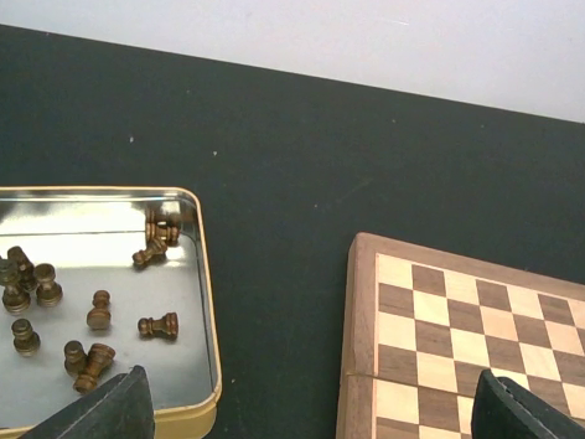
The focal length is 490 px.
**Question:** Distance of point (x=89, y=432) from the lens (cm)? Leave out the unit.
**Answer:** 7.1

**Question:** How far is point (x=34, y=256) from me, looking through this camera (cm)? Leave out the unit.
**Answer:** 38.3

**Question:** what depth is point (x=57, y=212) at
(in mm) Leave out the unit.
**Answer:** 387

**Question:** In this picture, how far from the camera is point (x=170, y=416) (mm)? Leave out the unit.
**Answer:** 275

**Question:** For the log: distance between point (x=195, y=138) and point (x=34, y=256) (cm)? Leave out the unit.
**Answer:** 20.9

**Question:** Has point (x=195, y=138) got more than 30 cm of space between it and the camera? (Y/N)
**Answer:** Y.

